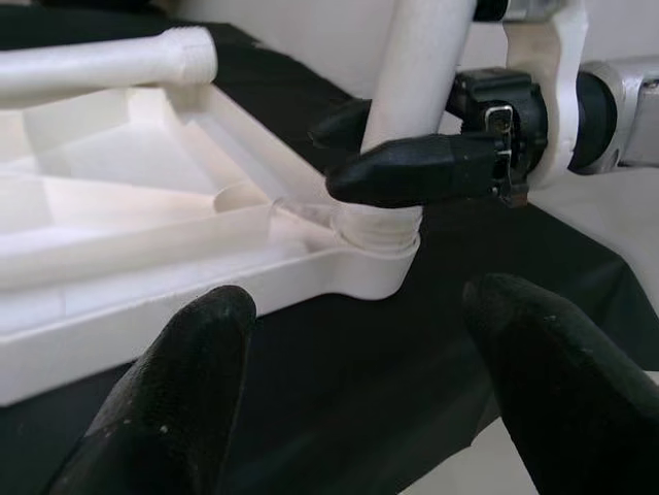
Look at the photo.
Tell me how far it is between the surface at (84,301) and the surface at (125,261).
3.4 centimeters

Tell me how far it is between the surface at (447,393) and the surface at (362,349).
5.6 centimeters

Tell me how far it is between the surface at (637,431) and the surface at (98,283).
19.7 centimeters

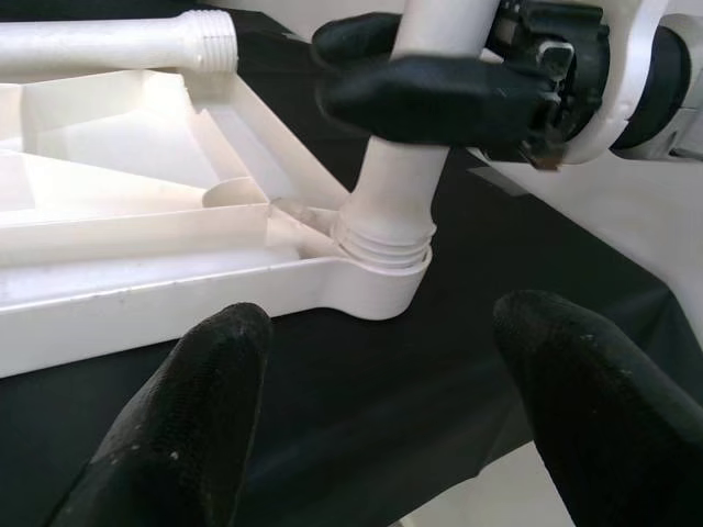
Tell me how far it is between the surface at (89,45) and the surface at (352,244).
28.3 centimeters

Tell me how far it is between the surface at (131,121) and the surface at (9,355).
24.4 centimeters

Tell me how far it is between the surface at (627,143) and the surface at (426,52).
8.8 centimeters

